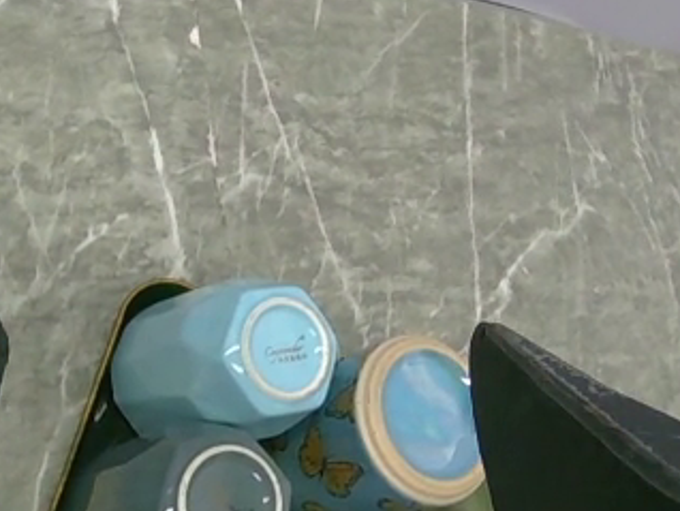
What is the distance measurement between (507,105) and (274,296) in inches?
16.42

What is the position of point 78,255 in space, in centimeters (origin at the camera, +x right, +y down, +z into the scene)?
(-14.9, 0.0, 46.7)

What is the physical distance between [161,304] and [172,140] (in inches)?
5.44

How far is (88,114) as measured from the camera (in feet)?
1.65

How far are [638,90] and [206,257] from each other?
53.5 cm

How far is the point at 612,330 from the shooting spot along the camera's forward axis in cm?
69.5

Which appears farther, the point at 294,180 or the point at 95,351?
the point at 294,180

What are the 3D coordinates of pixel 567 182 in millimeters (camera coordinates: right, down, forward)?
(194, -63, 737)

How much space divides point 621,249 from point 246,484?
19.48 inches

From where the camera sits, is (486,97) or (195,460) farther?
(486,97)

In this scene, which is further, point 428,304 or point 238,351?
point 428,304

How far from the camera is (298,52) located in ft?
2.03

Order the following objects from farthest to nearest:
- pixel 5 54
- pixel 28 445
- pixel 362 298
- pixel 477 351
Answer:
1. pixel 362 298
2. pixel 5 54
3. pixel 28 445
4. pixel 477 351

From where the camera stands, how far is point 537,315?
0.66 meters

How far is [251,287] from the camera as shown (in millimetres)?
385

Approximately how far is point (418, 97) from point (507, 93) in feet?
0.35

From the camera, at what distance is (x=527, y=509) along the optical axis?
118 mm

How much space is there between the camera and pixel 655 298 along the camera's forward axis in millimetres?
743

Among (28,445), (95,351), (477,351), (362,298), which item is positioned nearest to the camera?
(477,351)

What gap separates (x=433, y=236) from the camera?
0.62 m

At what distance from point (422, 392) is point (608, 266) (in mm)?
369

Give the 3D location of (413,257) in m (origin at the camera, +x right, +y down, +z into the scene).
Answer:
(0.052, 0.001, 0.608)

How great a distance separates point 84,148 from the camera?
49.4 cm
